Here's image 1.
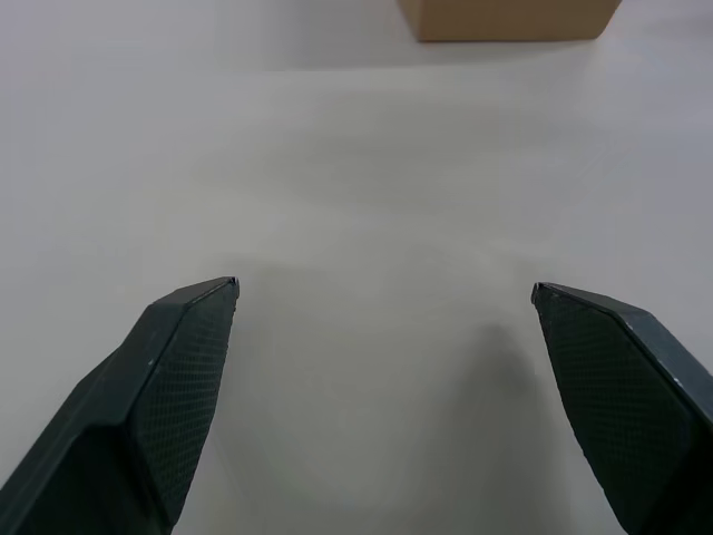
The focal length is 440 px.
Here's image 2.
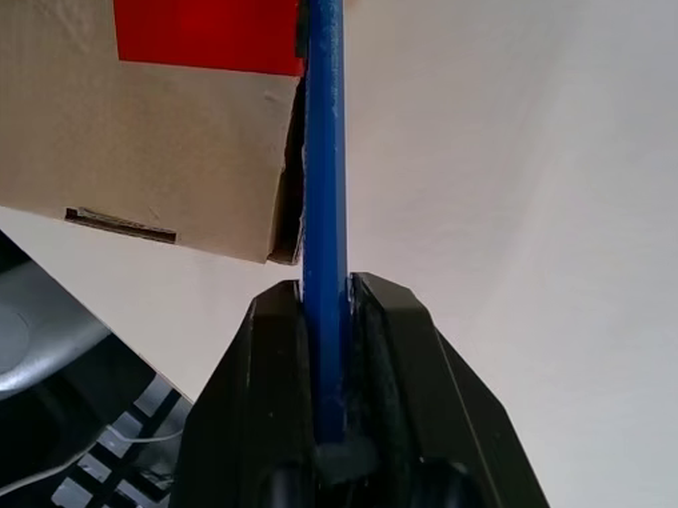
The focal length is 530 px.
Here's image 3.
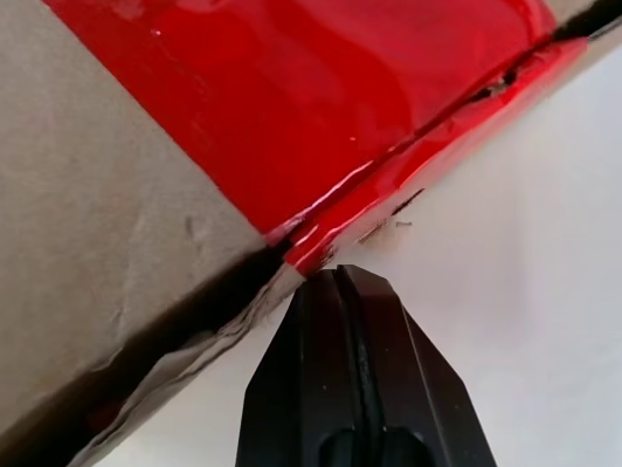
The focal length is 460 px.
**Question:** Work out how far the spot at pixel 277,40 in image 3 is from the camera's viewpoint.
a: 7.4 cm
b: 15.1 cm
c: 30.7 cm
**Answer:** a: 7.4 cm

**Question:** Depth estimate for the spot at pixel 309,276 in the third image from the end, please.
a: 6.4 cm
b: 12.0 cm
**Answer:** b: 12.0 cm

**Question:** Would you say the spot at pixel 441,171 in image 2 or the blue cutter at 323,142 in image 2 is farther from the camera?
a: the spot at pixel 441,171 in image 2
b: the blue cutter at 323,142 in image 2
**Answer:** a: the spot at pixel 441,171 in image 2

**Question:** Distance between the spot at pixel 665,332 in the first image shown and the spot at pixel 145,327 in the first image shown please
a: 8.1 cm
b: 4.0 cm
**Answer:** a: 8.1 cm

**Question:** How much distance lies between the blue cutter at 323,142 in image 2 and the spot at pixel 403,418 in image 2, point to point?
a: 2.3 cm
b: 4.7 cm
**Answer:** b: 4.7 cm

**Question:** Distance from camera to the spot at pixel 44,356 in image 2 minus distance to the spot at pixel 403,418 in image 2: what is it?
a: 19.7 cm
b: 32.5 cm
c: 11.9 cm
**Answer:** b: 32.5 cm

